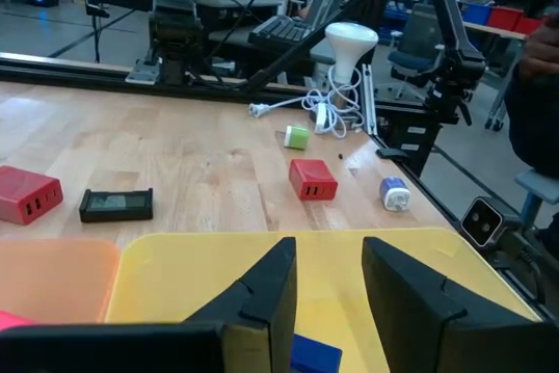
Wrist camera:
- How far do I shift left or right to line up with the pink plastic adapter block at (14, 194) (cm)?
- About 25.5cm to the left, I think.
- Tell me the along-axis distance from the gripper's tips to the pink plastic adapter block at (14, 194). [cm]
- 17.1cm forward.
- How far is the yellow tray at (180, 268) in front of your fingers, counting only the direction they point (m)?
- Around 0.101m to go.
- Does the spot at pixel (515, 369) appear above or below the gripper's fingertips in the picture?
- In the picture, the spot at pixel (515, 369) is below the gripper's fingertips.
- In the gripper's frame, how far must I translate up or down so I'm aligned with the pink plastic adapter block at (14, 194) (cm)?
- It's 4.7cm down.
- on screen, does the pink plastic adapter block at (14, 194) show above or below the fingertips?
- The pink plastic adapter block at (14, 194) appears above the fingertips in the frame.
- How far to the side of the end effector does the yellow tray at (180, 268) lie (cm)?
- It's 9.0cm to the left.
